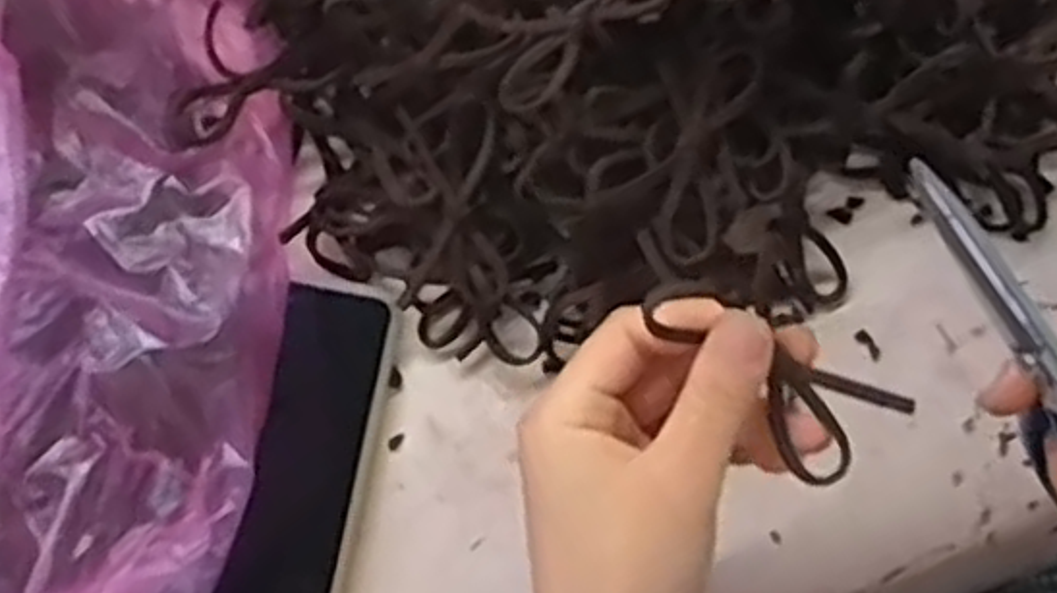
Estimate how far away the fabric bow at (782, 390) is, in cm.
30.5
